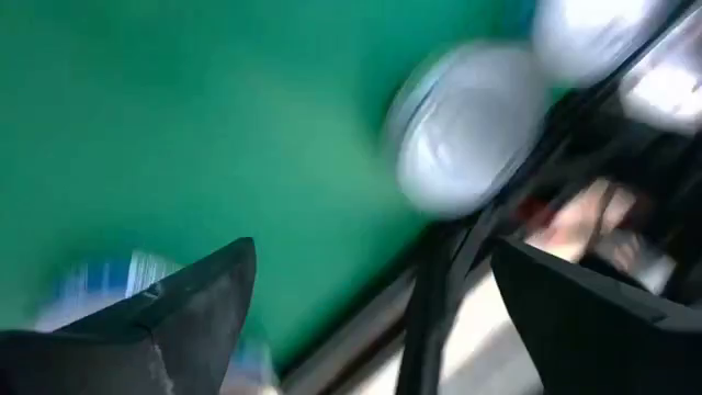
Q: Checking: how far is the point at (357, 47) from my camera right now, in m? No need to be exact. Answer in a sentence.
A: Seen from the camera, the point at (357, 47) lies at a depth of 0.19 meters.
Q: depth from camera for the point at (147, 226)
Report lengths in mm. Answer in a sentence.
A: Seen from the camera, the point at (147, 226) lies at a depth of 194 millimeters.
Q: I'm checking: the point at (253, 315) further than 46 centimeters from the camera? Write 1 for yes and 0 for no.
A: 0
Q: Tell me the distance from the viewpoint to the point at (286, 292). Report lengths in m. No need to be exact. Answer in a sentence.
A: From the lens, the point at (286, 292) is about 0.25 meters away.
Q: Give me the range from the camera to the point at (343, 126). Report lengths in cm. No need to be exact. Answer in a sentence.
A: The estimated depth of the point at (343, 126) from the camera is 21 centimeters.
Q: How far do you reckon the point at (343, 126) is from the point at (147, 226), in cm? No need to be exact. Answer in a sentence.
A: The distance from the point at (343, 126) to the point at (147, 226) is 12 centimeters.
